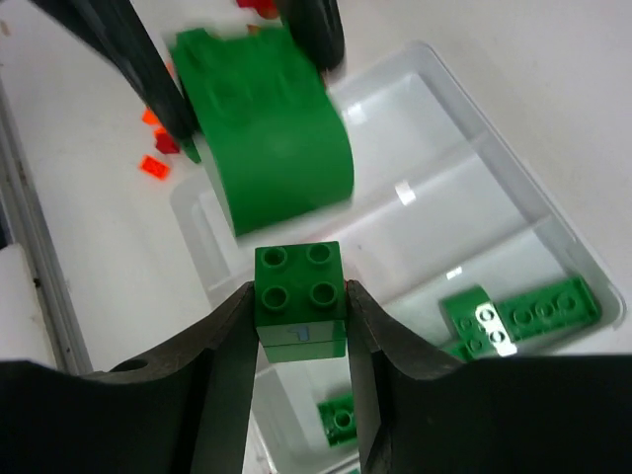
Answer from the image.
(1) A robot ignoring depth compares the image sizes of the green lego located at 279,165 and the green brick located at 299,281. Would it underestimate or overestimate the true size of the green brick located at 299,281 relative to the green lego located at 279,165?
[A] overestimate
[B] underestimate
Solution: B
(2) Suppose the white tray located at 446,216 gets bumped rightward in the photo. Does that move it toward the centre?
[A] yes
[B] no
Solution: B
